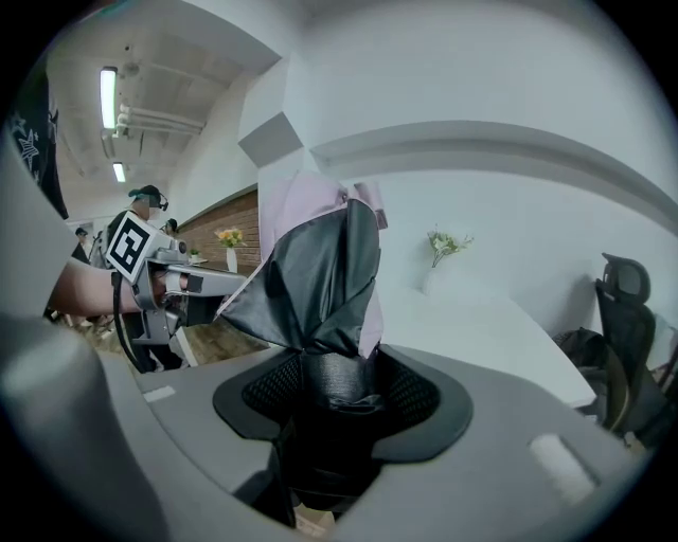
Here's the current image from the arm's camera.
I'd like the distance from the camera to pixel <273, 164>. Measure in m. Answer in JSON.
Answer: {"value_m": 0.805}
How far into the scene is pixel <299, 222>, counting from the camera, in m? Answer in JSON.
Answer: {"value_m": 0.096}
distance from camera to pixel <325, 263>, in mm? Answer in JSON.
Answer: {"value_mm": 93}
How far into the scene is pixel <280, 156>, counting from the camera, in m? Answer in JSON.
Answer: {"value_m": 0.770}
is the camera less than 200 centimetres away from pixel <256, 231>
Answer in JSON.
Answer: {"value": true}
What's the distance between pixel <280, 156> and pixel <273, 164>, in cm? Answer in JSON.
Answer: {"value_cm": 6.6}
